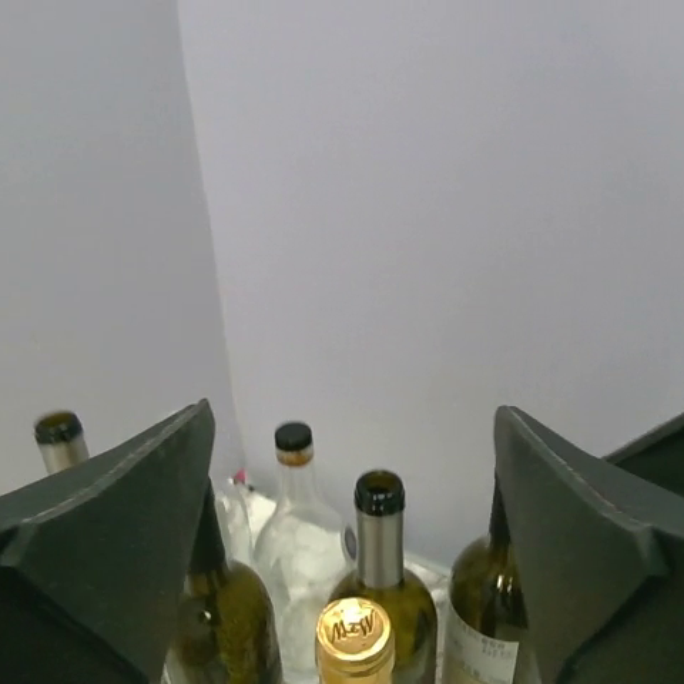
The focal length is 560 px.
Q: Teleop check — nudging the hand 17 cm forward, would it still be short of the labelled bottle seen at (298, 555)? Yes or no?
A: no
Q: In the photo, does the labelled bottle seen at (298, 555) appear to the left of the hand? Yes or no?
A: yes
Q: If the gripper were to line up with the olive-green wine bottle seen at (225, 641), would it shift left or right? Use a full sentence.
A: For alignment with the olive-green wine bottle seen at (225, 641), the direction of travel is left.
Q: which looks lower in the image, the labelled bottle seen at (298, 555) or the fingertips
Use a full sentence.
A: In the image, the labelled bottle seen at (298, 555) appears lower than the fingertips.
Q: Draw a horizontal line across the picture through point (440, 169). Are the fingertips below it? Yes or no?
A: Yes.
